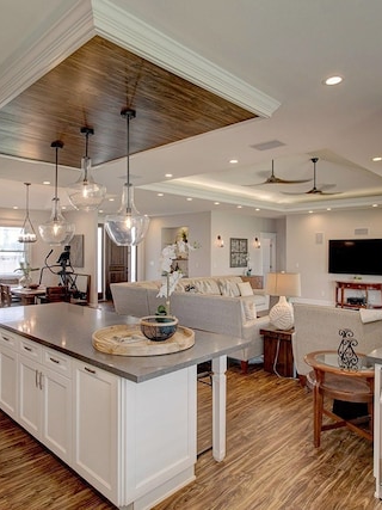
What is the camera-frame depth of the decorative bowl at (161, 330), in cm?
239.3
